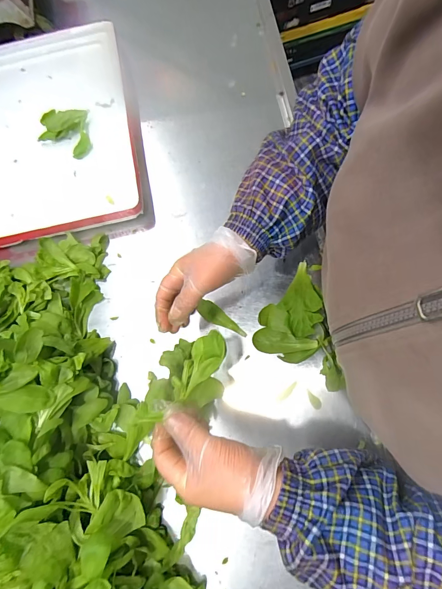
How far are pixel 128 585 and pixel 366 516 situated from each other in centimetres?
30.6

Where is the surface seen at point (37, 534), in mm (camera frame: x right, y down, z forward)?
(-193, 253, 342)

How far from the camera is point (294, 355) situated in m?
0.45

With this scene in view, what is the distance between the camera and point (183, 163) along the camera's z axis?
21.87 inches

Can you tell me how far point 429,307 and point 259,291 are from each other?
31.5 centimetres

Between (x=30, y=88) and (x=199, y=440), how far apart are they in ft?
2.29

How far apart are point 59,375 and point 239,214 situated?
0.962 feet

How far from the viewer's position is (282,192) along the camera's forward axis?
336mm

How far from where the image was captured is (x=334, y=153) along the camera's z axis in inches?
13.27

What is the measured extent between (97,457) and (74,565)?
11.1 cm

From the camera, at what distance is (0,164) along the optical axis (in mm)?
582

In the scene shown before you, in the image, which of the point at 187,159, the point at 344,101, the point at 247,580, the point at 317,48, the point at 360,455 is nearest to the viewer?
the point at 360,455

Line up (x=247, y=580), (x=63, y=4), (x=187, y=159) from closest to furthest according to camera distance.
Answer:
(x=247, y=580), (x=187, y=159), (x=63, y=4)

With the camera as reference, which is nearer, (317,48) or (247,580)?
(247,580)

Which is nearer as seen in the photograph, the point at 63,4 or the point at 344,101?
the point at 344,101

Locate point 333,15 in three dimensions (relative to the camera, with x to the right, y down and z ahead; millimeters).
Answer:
(484, -1186, 1391)

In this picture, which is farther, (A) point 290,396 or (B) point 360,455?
(A) point 290,396

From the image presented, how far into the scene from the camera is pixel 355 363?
9.23 inches

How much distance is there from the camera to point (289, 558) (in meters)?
0.25

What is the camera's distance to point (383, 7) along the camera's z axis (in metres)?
0.25

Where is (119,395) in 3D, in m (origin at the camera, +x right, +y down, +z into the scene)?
(-0.146, 0.146, 0.468)

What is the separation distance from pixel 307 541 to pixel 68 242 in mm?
495

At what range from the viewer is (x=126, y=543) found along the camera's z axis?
38.5 cm
